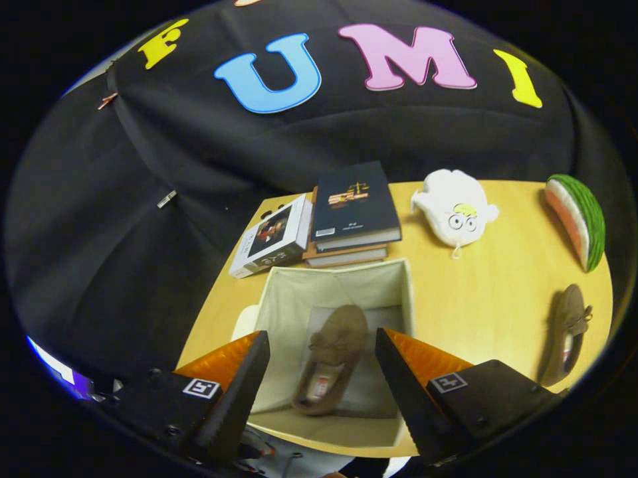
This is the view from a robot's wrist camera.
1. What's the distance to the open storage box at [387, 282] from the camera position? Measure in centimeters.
about 29.1 cm
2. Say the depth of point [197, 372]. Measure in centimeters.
about 7.7 cm
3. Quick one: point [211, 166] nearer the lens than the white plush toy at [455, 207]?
nope
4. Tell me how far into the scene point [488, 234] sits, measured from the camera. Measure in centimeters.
about 40.0 cm
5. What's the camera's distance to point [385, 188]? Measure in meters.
about 0.447 m
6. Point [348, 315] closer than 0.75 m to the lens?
yep
